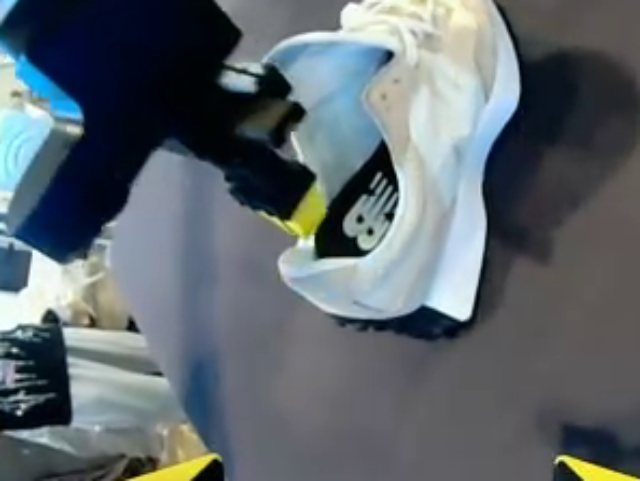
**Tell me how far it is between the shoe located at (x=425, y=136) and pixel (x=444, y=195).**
That's roughly 0.037 metres.

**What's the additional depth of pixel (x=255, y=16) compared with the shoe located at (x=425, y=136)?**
Pixel (x=255, y=16) is farther by 0.391 metres.

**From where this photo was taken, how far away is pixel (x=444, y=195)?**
Approximately 0.257 metres.

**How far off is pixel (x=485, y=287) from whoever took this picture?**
Somewhere near 0.282 metres.

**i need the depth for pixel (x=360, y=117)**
Estimated at 0.299 metres.

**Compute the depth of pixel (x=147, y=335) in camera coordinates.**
Close to 0.716 metres.

